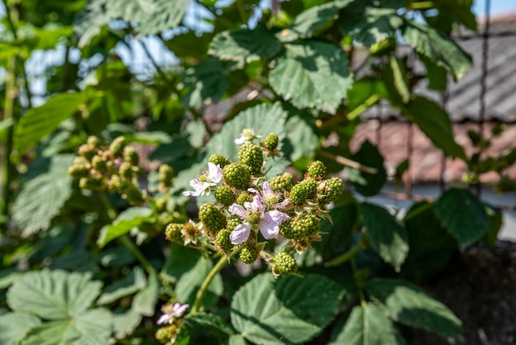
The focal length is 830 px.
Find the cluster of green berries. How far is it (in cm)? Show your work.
Position in the image: (257, 205)
Edges: (166, 227), (343, 191)
Apparent size = sqrt((343 - 166)^2 + (227 - 191)^2) = 181 px
Actual size: about 7.4 cm
Distance from the camera = focal length * actual size / apparent size = 830 * 7.4 / 181 = 33.9 cm
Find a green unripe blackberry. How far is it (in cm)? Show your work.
Position in the image: (212, 218)
Edges: (202, 205), (221, 229)
Apparent size = sqrt((221 - 202)^2 + (229 - 205)^2) = 31 px
Actual size: about 1.2 cm
Distance from the camera = focal length * actual size / apparent size = 830 * 1.2 / 31 = 32.1 cm
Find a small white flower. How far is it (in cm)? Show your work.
Position in the image: (205, 181)
Edges: (185, 196), (220, 167)
Apparent size = sqrt((220 - 185)^2 + (196 - 167)^2) = 45 px
Actual size: about 1.9 cm
Distance from the camera = focal length * actual size / apparent size = 830 * 1.9 / 45 = 35.0 cm
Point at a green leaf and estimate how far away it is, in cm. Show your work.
Position in the image: (414, 307)
Edges: (367, 282), (462, 332)
Apparent size = sqrt((462 - 367)^2 + (332 - 282)^2) = 107 px
Actual size: about 6.3 cm
Distance from the camera = focal length * actual size / apparent size = 830 * 6.3 / 107 = 48.9 cm
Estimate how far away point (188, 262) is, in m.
0.494
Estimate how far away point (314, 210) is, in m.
0.339
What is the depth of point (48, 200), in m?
0.608
